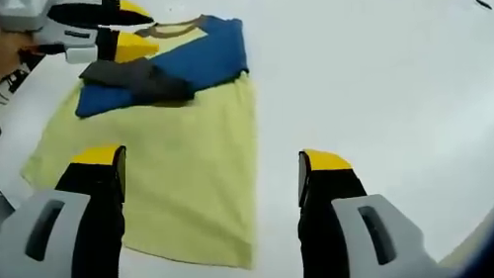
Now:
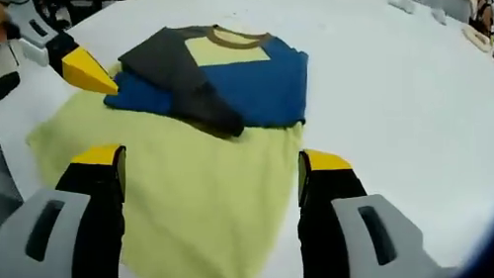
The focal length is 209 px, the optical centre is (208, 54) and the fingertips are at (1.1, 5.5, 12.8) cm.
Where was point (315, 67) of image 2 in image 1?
[250, 28]
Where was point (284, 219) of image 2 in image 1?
[257, 157]
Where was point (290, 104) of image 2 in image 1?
[232, 60]
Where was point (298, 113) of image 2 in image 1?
[241, 65]
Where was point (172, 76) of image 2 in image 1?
[127, 74]
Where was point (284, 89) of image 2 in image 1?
[224, 51]
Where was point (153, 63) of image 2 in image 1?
[109, 70]
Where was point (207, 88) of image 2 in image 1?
[159, 73]
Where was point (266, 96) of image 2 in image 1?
[210, 62]
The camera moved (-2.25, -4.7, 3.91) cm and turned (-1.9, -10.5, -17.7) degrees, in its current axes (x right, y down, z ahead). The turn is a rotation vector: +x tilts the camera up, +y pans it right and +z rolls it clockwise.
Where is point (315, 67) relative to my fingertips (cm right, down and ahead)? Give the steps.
In image 1: (250, 28)
Lens distortion: too large to triangulate
Estimated depth ≈ 32.9 cm
Right of the camera ≈ 18.6 cm
Down from the camera ≈ 2.3 cm
From the fingertips = (right, down, depth) − fingertips = (18.6, 2.3, 32.9) − (1.1, 5.5, 12.8) = (17.5, -3.2, 20.1) cm
Between the fingers? no
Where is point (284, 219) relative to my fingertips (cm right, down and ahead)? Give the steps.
In image 1: (257, 157)
Lens distortion: too large to triangulate
Estimated depth ≈ 14.7 cm
Right of the camera ≈ 7.4 cm
Down from the camera ≈ 16.0 cm
From the fingertips = (right, down, depth) − fingertips = (7.4, 16.0, 14.7) − (1.1, 5.5, 12.8) = (6.3, 10.5, 1.9) cm
Between the fingers? no
